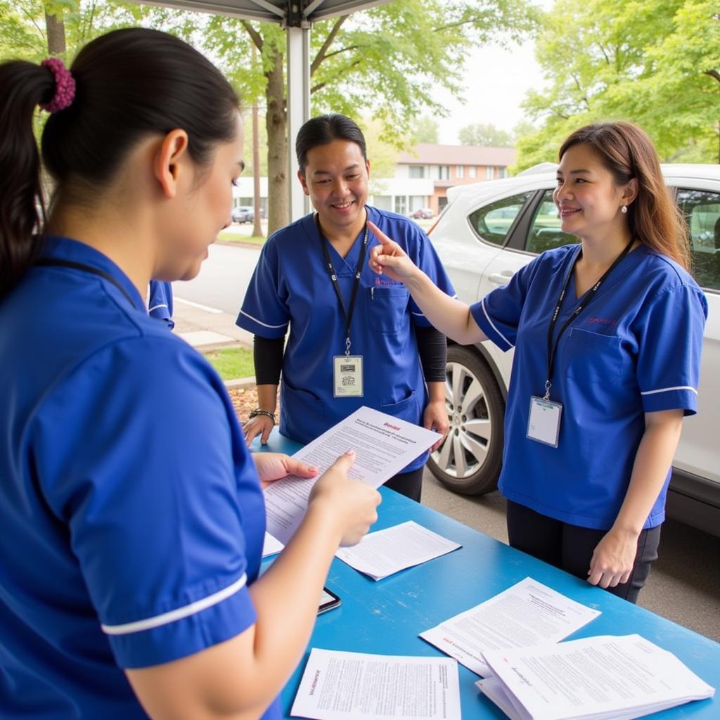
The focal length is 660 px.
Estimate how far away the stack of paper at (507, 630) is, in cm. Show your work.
Endpoints: (420, 637), (598, 612)
True size ≈ 35.1 cm
Size in the image = √((598 − 420)² + (637 − 612)²) = 180 px
Depth = focal length × true size / size in the image = 660 × 35.1 / 180 = 128.7 cm
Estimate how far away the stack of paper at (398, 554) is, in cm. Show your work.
Endpoints: (337, 556), (460, 546)
True size ≈ 29.5 cm
Size in the image = √((460 − 337)² + (556 − 546)²) = 123 px
Depth = focal length × true size / size in the image = 660 × 29.5 / 123 = 158.3 cm
